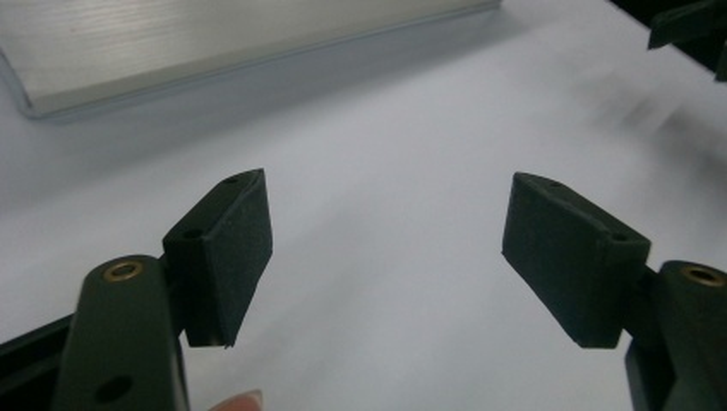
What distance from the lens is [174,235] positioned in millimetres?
74

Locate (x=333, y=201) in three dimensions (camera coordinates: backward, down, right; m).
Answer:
(-0.193, -0.002, -0.016)

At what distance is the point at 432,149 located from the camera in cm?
23.5

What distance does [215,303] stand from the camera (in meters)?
0.076

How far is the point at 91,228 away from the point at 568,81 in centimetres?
36.7

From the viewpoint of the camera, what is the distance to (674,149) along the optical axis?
320 millimetres

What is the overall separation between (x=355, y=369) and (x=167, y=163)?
0.423 ft

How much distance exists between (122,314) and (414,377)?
0.126 meters

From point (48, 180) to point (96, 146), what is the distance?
0.025m

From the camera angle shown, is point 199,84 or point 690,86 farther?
point 690,86

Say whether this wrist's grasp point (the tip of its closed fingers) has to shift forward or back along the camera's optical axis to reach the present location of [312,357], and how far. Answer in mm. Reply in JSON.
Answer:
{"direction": "forward", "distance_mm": 42}

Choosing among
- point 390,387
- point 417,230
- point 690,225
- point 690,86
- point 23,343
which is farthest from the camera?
point 690,86

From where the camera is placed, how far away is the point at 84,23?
0.631 ft

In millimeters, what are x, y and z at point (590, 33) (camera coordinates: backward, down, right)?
(-404, -189, 248)

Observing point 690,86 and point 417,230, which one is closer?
point 417,230

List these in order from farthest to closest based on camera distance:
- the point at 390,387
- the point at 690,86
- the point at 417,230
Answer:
the point at 690,86
the point at 417,230
the point at 390,387

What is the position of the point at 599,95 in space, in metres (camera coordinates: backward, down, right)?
(-0.334, -0.100, 0.213)

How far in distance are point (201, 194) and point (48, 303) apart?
0.226 ft

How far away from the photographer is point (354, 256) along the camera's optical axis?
7.06 inches

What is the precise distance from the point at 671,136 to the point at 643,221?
0.136 m

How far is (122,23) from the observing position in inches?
7.85

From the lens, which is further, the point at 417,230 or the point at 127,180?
the point at 417,230

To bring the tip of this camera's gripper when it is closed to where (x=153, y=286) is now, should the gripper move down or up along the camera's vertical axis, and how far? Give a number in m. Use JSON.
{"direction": "down", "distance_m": 0.019}

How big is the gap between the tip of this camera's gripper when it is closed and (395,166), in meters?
0.113

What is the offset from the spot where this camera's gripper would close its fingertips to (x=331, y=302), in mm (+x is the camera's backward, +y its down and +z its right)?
(-56, 47, -19)

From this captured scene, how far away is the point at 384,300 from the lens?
0.172m

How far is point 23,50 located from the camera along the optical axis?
17.3 centimetres
